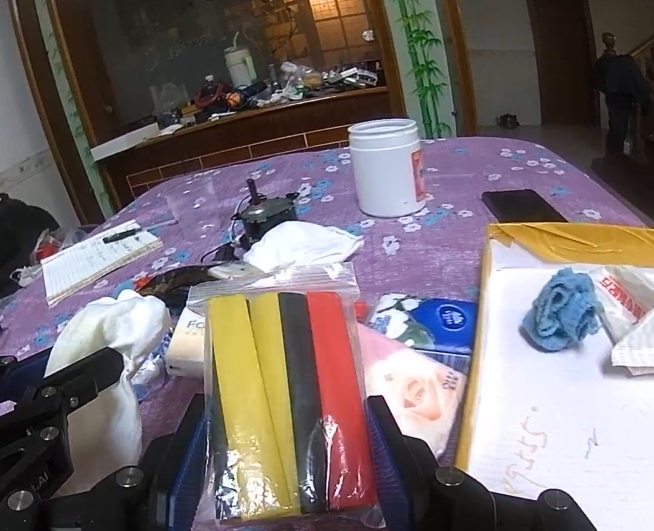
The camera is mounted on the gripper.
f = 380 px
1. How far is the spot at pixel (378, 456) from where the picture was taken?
About 4 in.
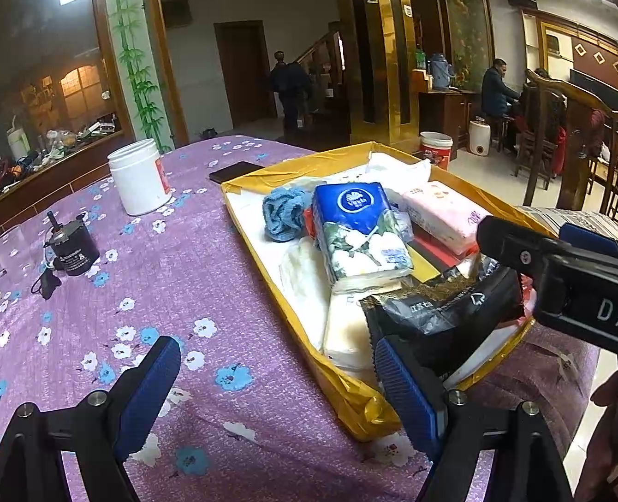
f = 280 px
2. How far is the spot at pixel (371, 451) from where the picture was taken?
About 5 in.
